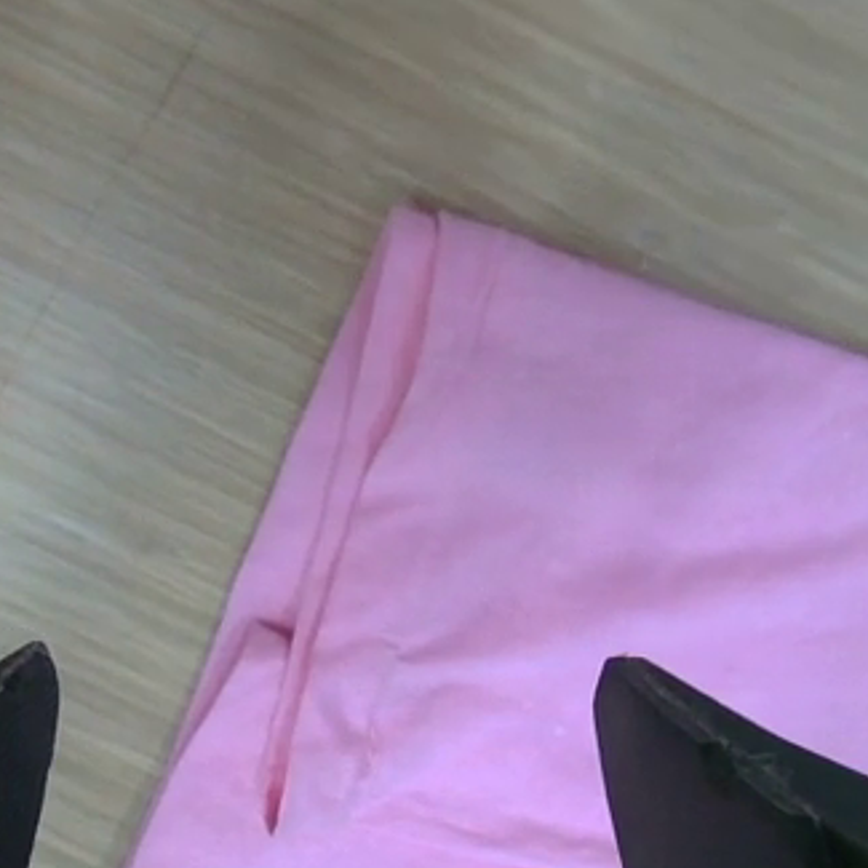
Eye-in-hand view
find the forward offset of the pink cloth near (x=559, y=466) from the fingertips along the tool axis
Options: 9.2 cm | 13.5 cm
9.2 cm

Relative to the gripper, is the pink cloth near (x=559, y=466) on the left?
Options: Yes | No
No

